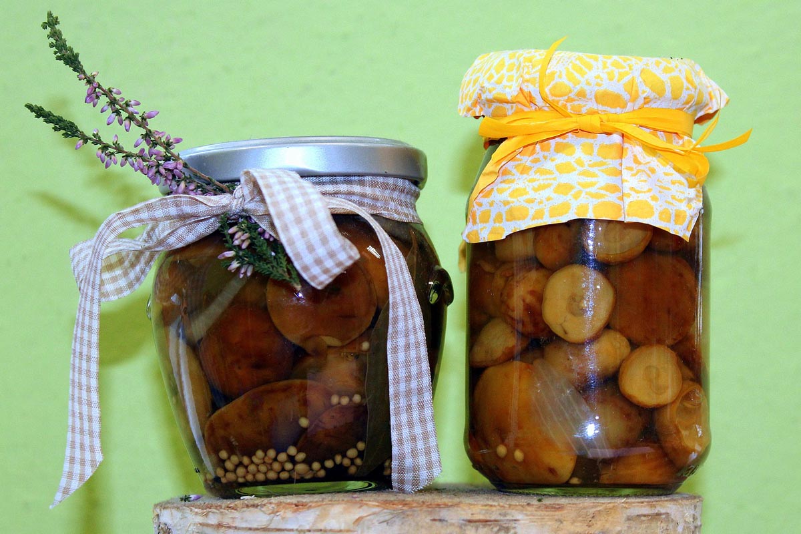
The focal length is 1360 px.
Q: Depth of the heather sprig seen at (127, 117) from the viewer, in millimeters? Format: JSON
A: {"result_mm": 454}
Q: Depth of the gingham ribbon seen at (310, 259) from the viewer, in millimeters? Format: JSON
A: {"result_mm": 433}
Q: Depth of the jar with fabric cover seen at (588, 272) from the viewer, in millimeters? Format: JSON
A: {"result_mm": 462}
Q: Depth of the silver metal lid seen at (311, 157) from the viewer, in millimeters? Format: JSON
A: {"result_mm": 470}
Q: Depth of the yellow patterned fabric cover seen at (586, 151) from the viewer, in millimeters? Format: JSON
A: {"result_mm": 467}
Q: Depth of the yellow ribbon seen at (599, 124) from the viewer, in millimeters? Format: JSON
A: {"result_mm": 464}
